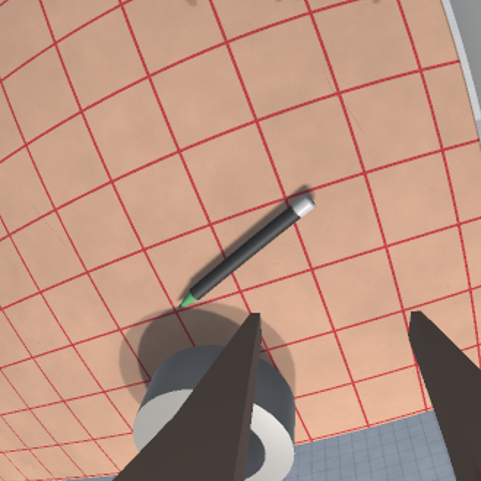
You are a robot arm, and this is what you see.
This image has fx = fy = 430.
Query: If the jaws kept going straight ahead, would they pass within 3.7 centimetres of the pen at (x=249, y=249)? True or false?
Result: false
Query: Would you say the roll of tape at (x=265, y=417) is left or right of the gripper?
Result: left
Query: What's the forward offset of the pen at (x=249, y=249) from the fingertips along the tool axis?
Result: 5.0 inches
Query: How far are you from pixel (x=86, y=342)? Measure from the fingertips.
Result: 9.7 inches
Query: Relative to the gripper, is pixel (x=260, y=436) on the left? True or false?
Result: true
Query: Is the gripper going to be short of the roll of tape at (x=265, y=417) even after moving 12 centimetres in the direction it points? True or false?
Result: false
